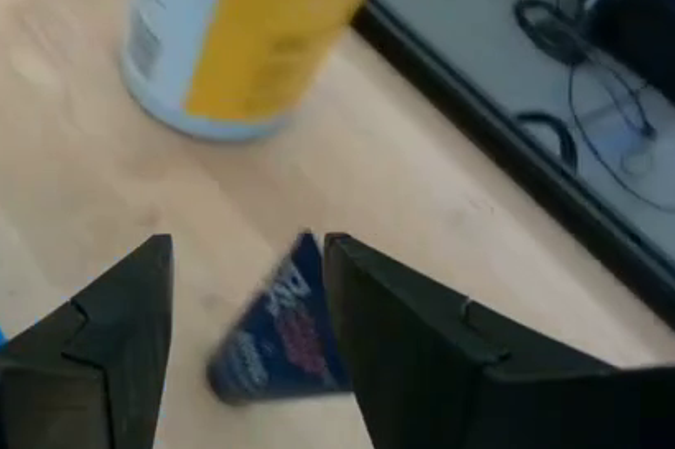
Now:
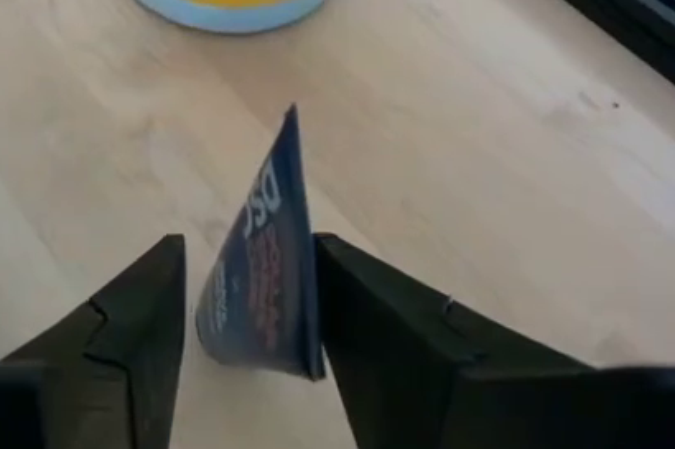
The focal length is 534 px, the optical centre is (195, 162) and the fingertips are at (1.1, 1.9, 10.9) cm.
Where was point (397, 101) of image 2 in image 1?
[344, 203]
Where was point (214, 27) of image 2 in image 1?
[205, 134]
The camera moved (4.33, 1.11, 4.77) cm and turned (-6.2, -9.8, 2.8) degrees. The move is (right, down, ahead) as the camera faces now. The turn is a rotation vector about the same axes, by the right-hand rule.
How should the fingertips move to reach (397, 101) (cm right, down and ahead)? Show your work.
Same point in image 1: (344, 203)
Lens distortion: small
Corrected for the turn = (344, 203) rotated by (6.2, 9.8, -2.8) degrees = (449, 136)
Shift in x = 449 - 397 = 52 px
Pixels from centre = 449 - 195 = 254 px
Depth = (focal length * move right - pixels from centre * move ahead) / shift = (534 * 4.33 - 254 * 4.77) / 52 = (2312.22 - 1211.58) / 52 = 1100.64 / 52 = 21.2 cm
Right of the camera = (x - centre x) * depth / focal length = (397 - 195) * 21.2 / 534 = 8.0 cm
Down from the camera = (y - centre y) * depth / focal length = (101 - 162) * 21.2 / 534 = -2.4 cm
From the fingertips = (right, down, depth) - fingertips = (8.0, -2.4, 21.2) - (1.1, 1.9, 10.9) = (6.9, -4.3, 10.3) cm
Would closing now pinch that exact spot? no
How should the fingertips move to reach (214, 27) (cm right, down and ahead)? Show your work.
Same point in image 1: (205, 134)
Lens distortion: small
Corrected for the turn = (205, 134) rotated by (6.2, 9.8, -2.8) degrees = (295, 72)
Shift in x = 295 - 214 = 81 px
Pixels from centre = 295 - 195 = 100 px
Depth = (focal length * move right - pixels from centre * move ahead) / shift = (534 * 4.33 - 100 * 4.77) / 81 = (2312.22 - 477) / 81 = 1835.22 / 81 = 22.7 cm
Right of the camera = (x - centre x) * depth / focal length = (214 - 195) * 22.7 / 534 = 0.8 cm
Down from the camera = (y - centre y) * depth / focal length = (27 - 162) * 22.7 / 534 = -5.7 cm
From the fingertips = (right, down, depth) - fingertips = (0.8, -5.7, 22.7) - (1.1, 1.9, 10.9) = (-0.3, -7.6, 11.8) cm
Would closing now pinch that exact spot? no
